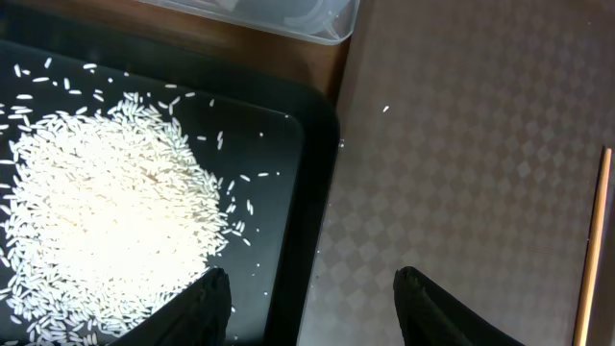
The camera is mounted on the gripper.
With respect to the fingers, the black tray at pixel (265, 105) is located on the left.
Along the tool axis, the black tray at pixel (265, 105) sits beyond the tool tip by 12.5 cm.
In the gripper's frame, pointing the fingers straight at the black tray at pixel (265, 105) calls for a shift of 2.7 cm to the left and 2.4 cm up.
